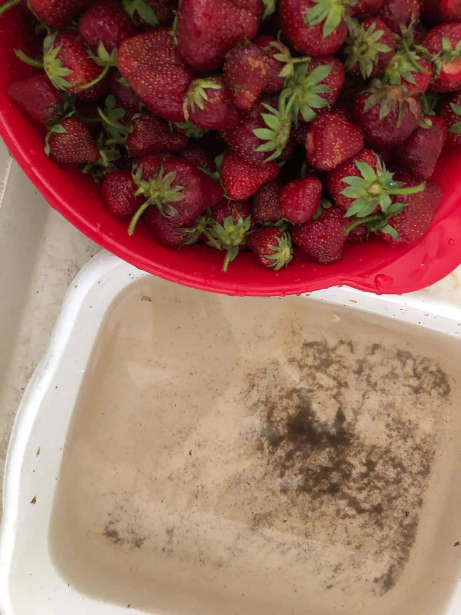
(1) What distance is the surface at x=318, y=31 from the camera at? Tell me briefly.
Solution: About 292 millimetres.
(2) Is the camera more than 730 millimetres away from the strawberry seen at x=365, y=186? Write 1 for yes and 0 for no.
Solution: 0
(3) Estimate the camera's range to the ripe red strawberry seen at x=156, y=73. Tell me briefly.
Solution: Maybe 297 millimetres.
(4) From the viewpoint of this shot, is the surface at x=64, y=80 under 700 millimetres away? Write 1 for yes and 0 for no.
Solution: 1
(5) What is the distance between the camera and the surface at x=336, y=34? Tell me briefly.
Solution: Estimated at 295 millimetres.
(6) Depth to the surface at x=156, y=74, please. Tell me briefly.
Solution: Roughly 297 millimetres from the viewpoint.
(7) Find the distance between the surface at x=64, y=80 and the surface at x=336, y=34. Tell me briefly.
Solution: Around 114 millimetres, point to point.
(8) Measure the strawberry seen at x=365, y=186 to the ripe red strawberry seen at x=156, y=73, straight line. Tell me briefly.
Solution: Straight line: 100 millimetres.
